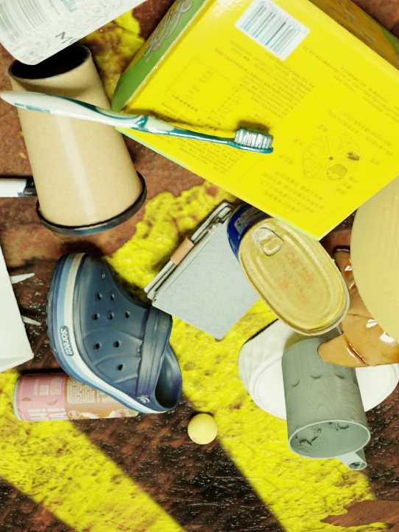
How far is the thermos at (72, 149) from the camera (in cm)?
53.1
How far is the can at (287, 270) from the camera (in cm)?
63.4
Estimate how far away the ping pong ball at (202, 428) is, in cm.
92.1
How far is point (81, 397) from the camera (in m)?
0.799
